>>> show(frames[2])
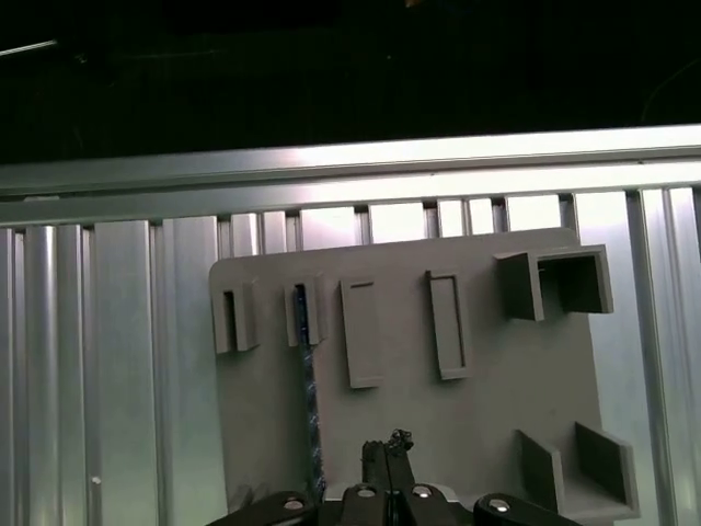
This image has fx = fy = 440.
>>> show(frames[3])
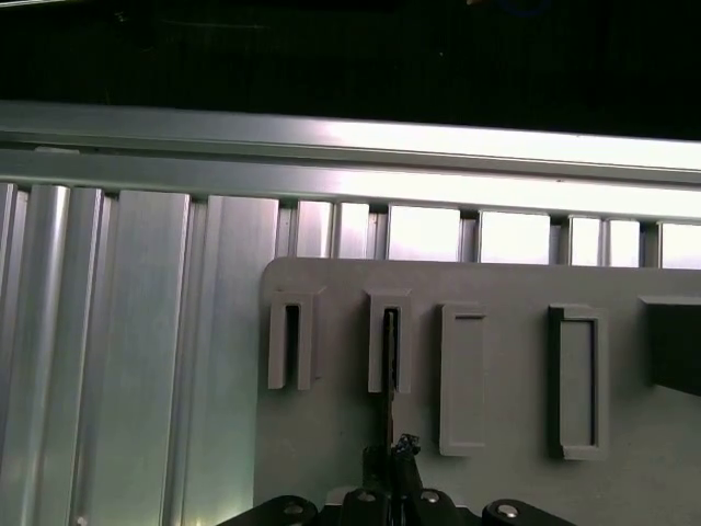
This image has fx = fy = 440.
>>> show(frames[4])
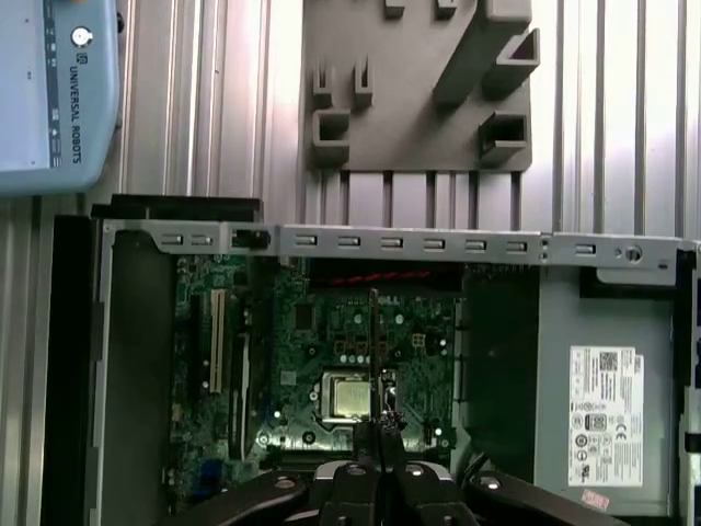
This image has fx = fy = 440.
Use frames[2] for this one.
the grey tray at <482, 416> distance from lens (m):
0.236
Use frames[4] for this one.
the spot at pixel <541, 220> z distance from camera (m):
0.401
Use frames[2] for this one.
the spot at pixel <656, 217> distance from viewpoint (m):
0.250
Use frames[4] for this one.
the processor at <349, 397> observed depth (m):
0.373
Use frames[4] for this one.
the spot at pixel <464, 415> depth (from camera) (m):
0.372
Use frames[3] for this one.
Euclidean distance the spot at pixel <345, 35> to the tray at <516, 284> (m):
0.815
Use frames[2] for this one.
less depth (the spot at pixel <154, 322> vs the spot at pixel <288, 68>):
spot at pixel <154, 322>
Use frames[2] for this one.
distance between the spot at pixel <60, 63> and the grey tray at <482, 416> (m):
1.194
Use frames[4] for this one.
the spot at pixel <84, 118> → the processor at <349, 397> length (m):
0.318
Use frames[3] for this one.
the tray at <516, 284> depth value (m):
0.180
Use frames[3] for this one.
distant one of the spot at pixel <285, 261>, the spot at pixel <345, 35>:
spot at pixel <345, 35>
